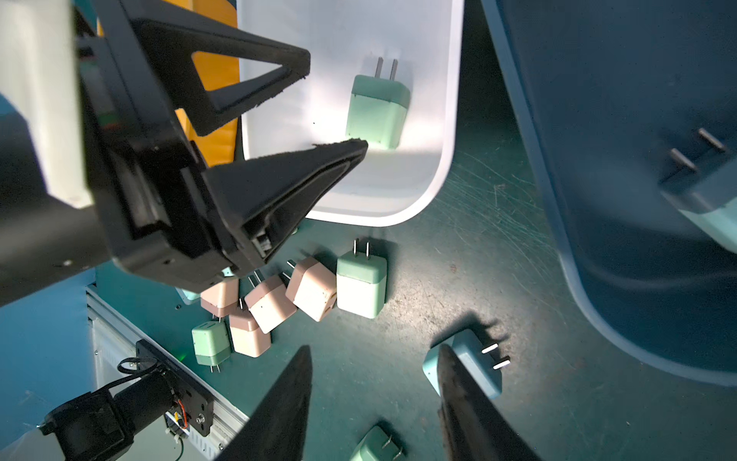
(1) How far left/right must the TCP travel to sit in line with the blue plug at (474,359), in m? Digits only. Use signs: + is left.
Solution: -0.073
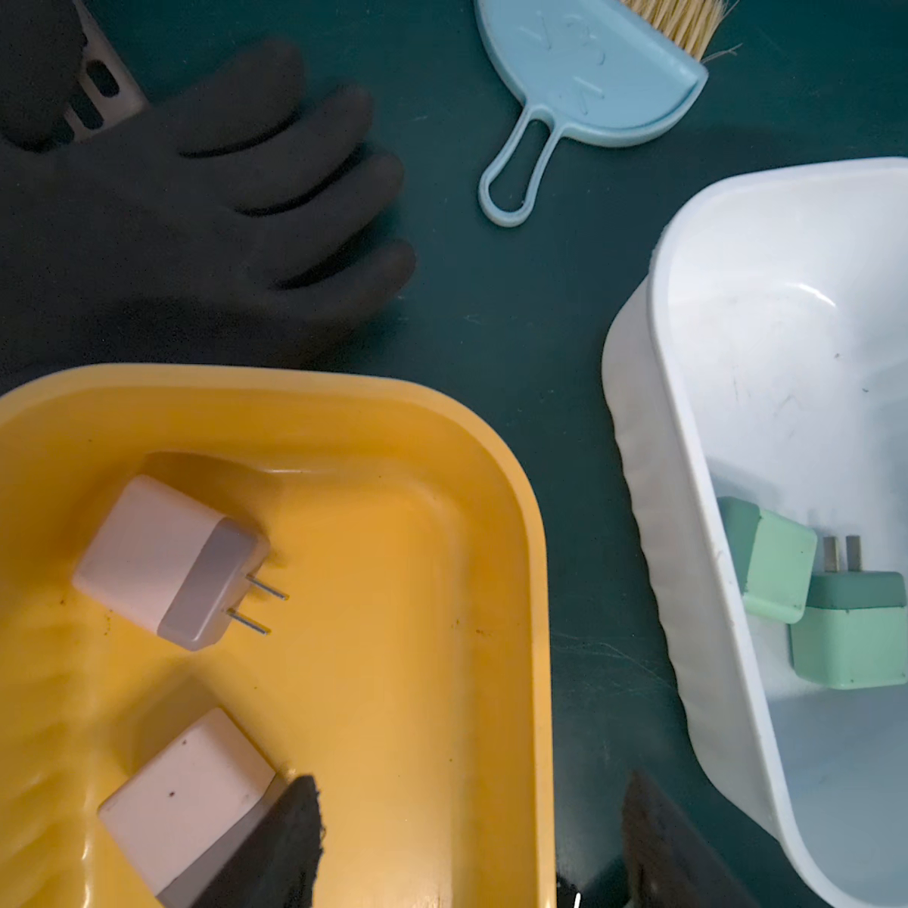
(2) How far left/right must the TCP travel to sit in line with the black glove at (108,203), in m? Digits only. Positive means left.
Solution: +0.118
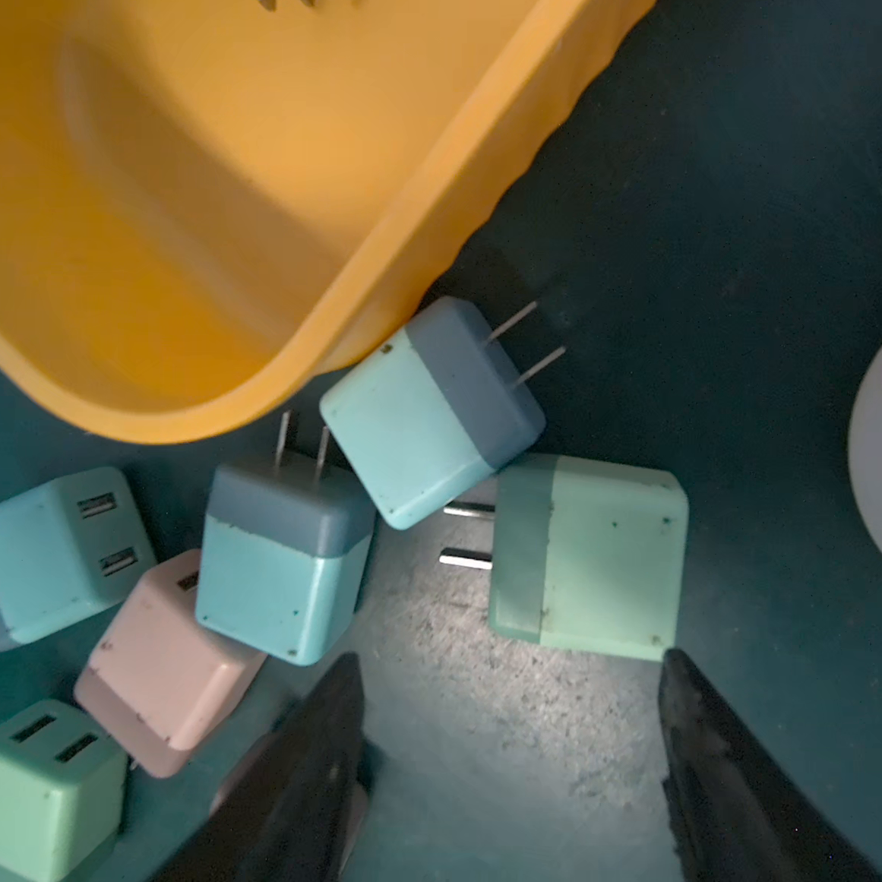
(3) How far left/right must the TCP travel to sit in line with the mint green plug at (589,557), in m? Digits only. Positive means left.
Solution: -0.016
